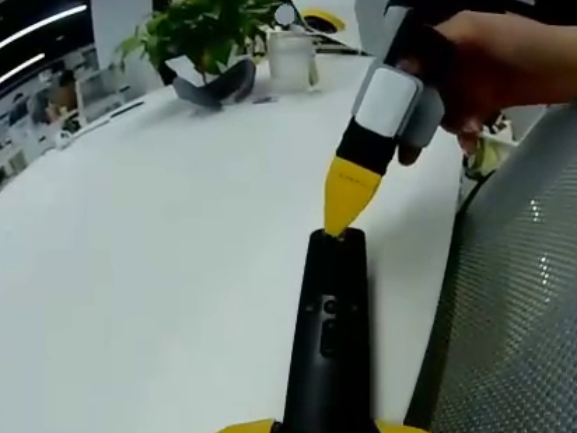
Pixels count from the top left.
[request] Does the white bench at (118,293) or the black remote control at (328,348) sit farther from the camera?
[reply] The white bench.
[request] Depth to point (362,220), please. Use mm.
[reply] Approximately 225 millimeters.
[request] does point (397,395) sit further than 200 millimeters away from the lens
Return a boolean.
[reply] False
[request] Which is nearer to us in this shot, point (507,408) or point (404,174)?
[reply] Point (507,408).
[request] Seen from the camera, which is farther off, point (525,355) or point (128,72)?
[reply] Point (128,72).
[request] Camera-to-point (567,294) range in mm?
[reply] Approximately 84 millimeters.
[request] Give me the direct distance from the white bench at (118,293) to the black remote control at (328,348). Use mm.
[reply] Approximately 166 millimeters.
